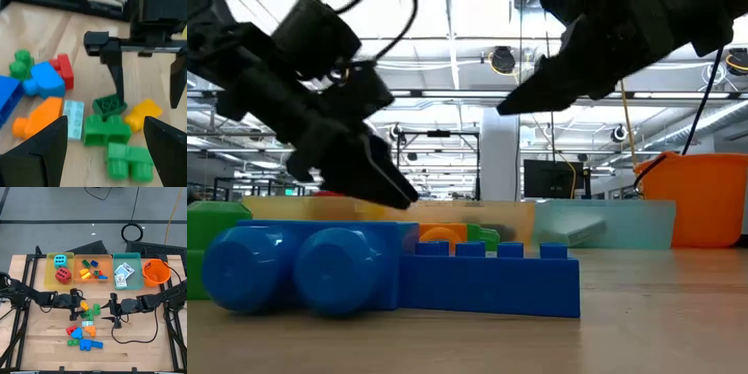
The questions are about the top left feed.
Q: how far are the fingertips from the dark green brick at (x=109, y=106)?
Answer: 16 centimeters
